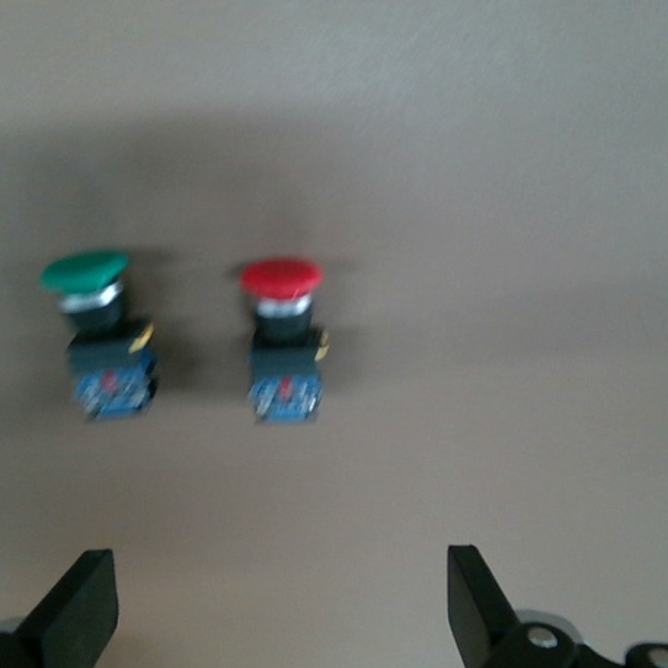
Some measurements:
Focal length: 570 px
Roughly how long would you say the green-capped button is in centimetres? 3.4 centimeters
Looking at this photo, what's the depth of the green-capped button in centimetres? 25.8 centimeters
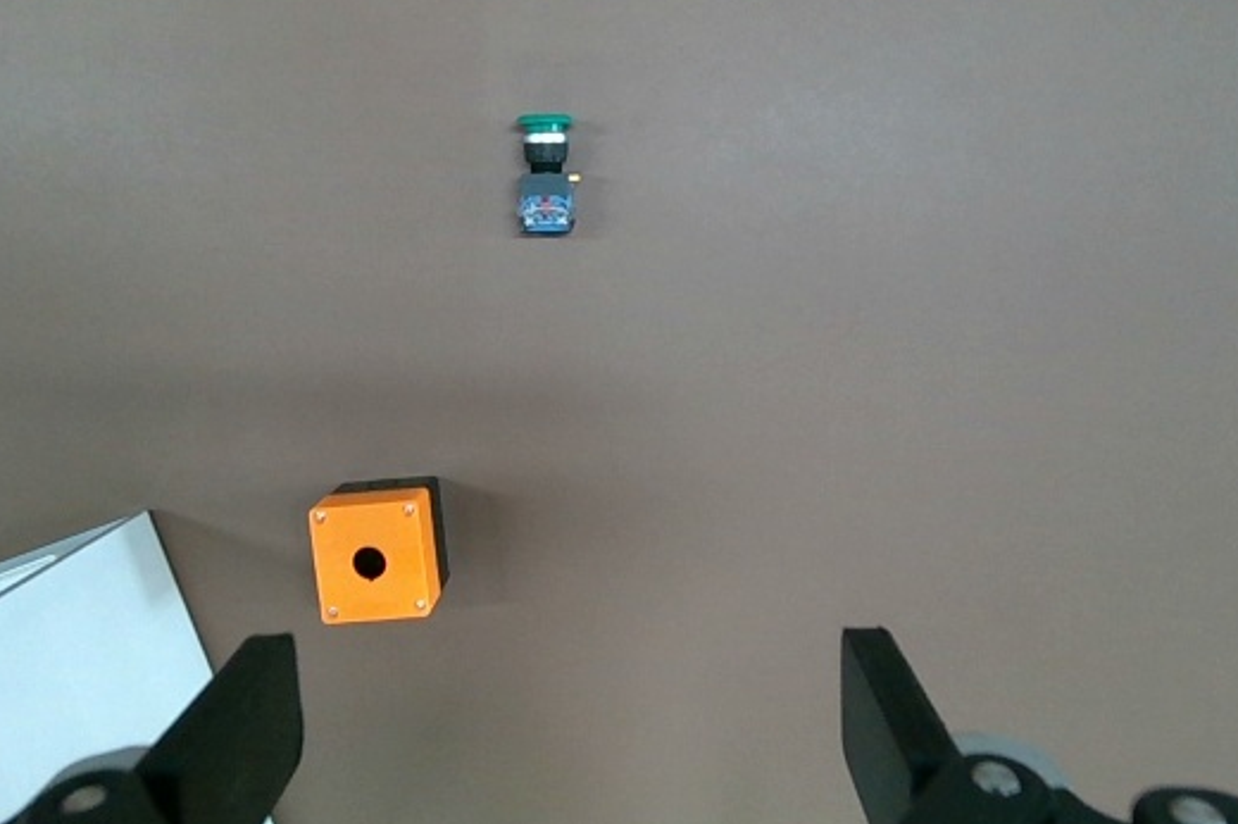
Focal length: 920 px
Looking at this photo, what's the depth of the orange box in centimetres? 59.8 centimeters
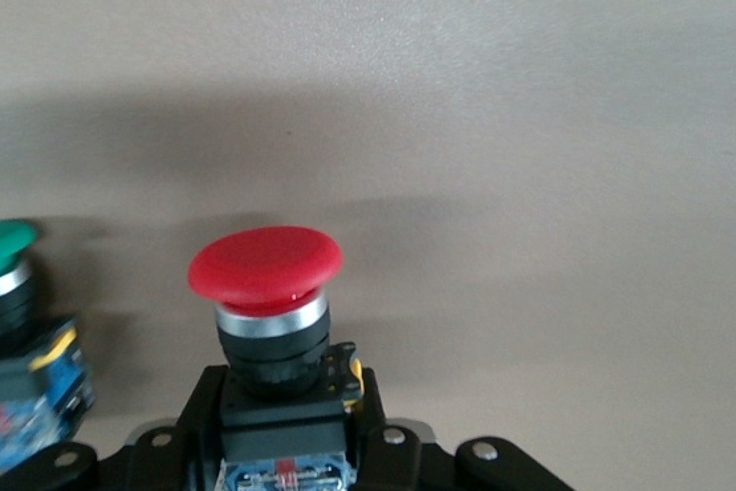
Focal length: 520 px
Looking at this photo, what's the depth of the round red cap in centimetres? 12.5 centimeters
